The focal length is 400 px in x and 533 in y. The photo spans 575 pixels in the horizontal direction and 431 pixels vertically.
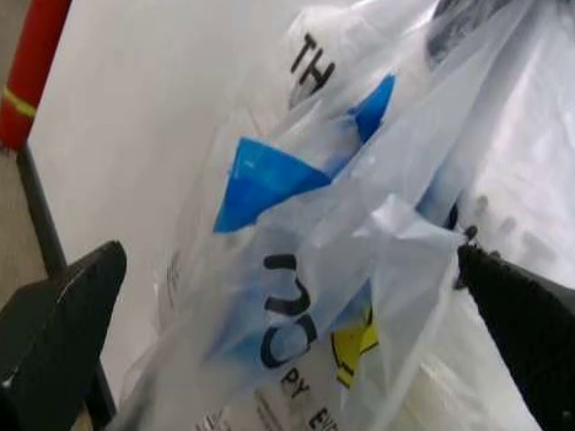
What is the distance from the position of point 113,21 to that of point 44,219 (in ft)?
1.006

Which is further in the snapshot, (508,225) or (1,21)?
(1,21)

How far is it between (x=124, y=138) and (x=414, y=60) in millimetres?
446

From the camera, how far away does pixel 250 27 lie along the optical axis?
46.8cm

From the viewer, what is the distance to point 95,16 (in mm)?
722

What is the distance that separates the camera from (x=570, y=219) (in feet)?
0.731

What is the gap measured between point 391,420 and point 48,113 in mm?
838

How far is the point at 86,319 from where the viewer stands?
8.8 cm

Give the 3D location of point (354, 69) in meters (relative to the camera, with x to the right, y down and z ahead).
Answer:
(0.054, -0.090, 0.343)

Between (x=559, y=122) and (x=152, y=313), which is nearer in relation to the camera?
(x=559, y=122)

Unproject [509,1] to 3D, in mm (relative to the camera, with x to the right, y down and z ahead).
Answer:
(143, -104, 281)

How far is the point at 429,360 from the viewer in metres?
0.230

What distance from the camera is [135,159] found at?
0.571 metres

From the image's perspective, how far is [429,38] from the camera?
0.311 meters

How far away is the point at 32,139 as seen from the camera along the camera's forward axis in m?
0.835

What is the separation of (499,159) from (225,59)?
0.327 m

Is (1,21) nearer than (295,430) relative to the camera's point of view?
No

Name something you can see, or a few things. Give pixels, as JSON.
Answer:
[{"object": "garbage bag", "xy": [313, 306]}]
